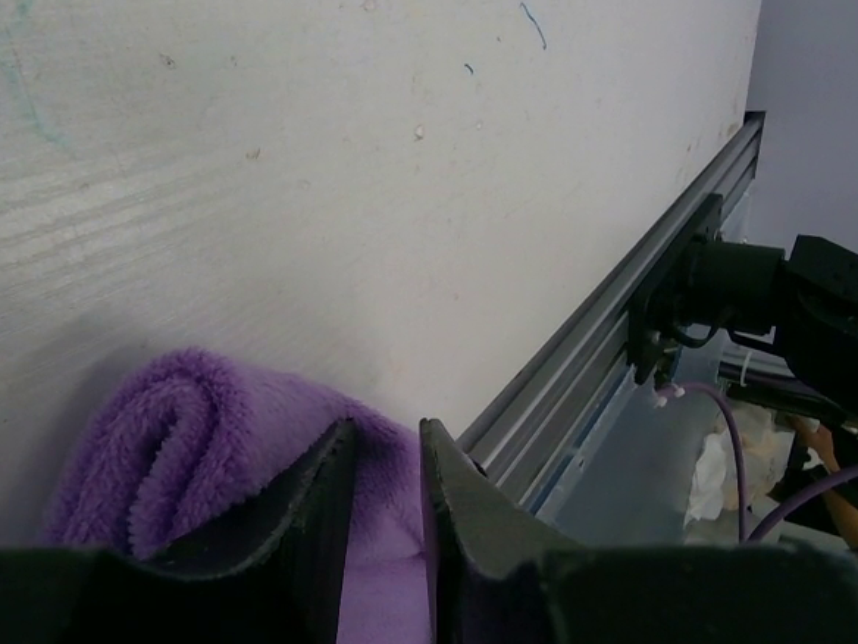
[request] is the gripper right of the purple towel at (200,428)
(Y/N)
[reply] Y.
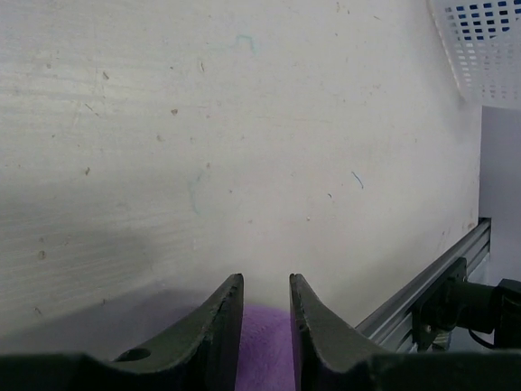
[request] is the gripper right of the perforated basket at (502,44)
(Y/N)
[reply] N.
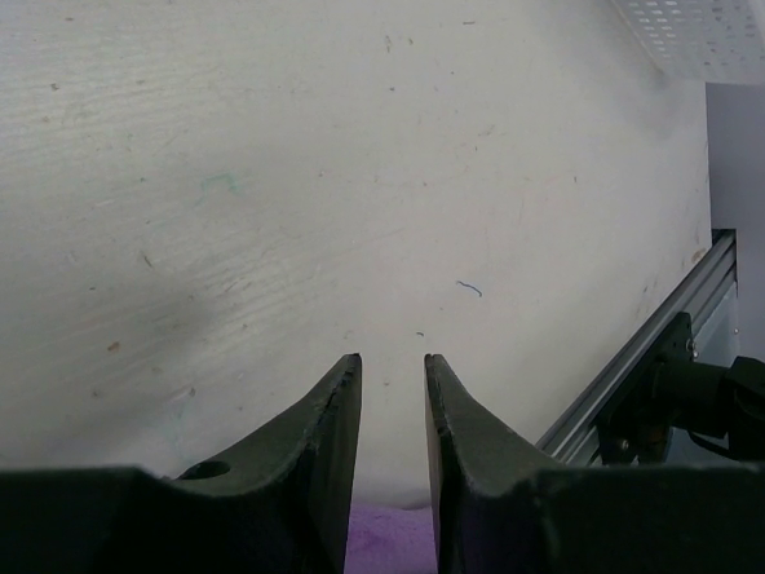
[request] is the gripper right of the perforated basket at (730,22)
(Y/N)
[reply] N.
